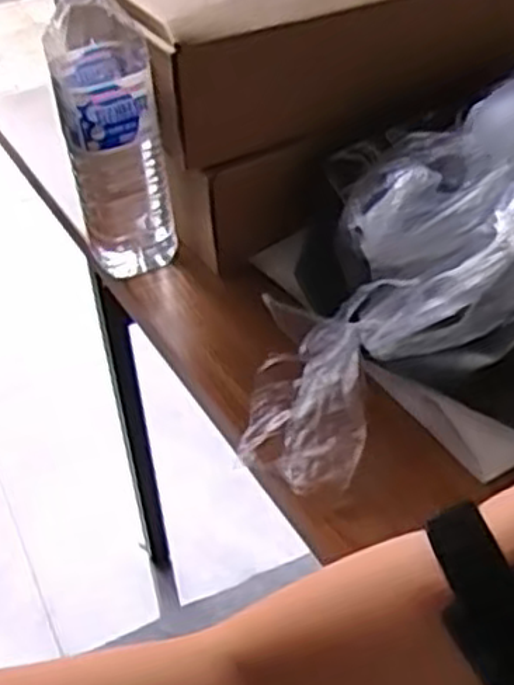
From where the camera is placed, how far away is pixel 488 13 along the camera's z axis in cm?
62.2

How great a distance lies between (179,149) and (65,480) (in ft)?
3.791

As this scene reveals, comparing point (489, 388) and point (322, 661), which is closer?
point (322, 661)

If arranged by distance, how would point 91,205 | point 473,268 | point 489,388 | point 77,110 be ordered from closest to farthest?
point 473,268 → point 489,388 → point 77,110 → point 91,205

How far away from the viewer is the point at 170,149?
59.6cm

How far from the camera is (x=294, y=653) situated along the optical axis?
318 millimetres

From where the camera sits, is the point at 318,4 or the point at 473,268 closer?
the point at 473,268

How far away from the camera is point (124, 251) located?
0.644 meters

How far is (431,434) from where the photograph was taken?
523 mm

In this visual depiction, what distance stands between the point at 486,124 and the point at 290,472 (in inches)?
9.53

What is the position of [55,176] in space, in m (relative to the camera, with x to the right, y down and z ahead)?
(-0.246, -0.203, 1.078)

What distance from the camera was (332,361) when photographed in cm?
51.0

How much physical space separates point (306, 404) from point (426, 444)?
0.251 ft

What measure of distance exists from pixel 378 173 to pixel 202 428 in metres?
1.017

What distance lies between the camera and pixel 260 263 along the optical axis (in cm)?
65.9

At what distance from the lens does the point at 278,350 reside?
1.855ft

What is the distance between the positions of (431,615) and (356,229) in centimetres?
26.7

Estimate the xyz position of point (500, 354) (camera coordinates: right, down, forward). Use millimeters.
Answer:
(127, 6, 470)

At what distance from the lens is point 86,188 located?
626 millimetres

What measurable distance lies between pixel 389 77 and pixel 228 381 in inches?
9.40

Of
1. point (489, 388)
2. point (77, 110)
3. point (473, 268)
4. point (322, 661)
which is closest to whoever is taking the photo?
point (322, 661)

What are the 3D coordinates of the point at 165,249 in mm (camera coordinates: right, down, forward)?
(-69, -70, 666)

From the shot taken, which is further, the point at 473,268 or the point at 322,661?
the point at 473,268
